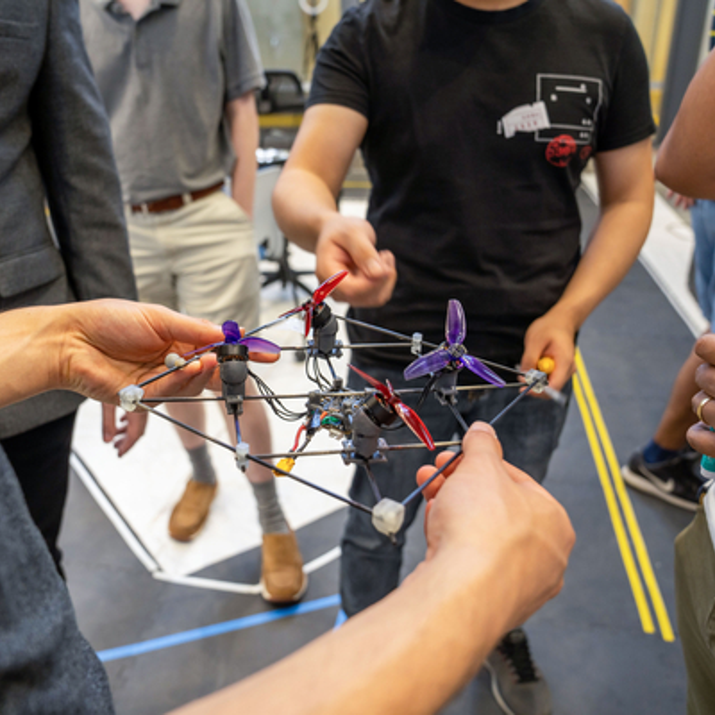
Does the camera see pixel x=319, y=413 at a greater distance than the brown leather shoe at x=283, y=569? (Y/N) N
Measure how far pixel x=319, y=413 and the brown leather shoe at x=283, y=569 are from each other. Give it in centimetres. ~89.8 cm
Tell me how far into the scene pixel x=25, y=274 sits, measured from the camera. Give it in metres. ~1.091 m
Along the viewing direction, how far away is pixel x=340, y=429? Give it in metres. ~0.852 m
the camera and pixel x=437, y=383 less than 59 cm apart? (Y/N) N
